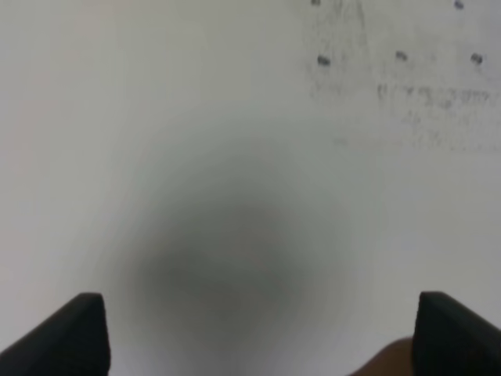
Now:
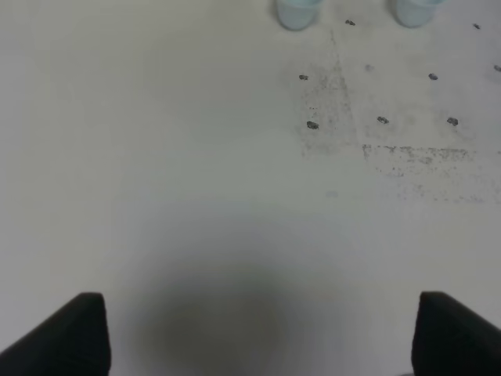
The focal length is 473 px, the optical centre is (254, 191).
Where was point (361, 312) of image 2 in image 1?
[365, 269]
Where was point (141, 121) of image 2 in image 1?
[132, 51]
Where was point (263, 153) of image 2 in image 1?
[268, 93]
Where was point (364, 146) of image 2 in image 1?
[379, 86]
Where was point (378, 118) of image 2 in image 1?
[397, 54]
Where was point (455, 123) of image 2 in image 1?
[479, 60]
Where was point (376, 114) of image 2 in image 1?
[395, 49]
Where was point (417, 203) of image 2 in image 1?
[432, 152]
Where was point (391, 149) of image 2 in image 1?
[409, 90]
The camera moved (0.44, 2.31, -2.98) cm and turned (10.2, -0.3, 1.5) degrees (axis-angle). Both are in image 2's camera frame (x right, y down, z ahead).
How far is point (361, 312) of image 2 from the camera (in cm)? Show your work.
Match in image 1: (365, 269)
Lens distortion: small
Corrected for the turn = (365, 269) rotated by (-10.2, 0.3, -1.5) degrees = (376, 356)
Shift in y = 356 - 312 = 44 px
Pixels from centre = 356 - 191 = 165 px
Depth = (focal length × move down - pixels from centre × move ahead) / shift = (473 × 2.31 - 165 × (-2.98)) / 44 = (1092.63 - (-491.7)) / 44 = 1584.33 / 44 = 36.0 cm
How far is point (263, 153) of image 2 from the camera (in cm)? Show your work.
Match in image 1: (268, 93)
Lens distortion: small
Corrected for the turn = (268, 93) rotated by (-10.2, 0.3, -1.5) degrees = (269, 178)
Shift in y = 178 - 153 = 25 px
Pixels from centre = 178 - 191 = -13 px
Depth = (focal length × move down - pixels from centre × move ahead) / shift = (473 × 2.31 - (-13) × (-2.98)) / 25 = (1092.63 - 38.74) / 25 = 1053.89 / 25 = 42.2 cm
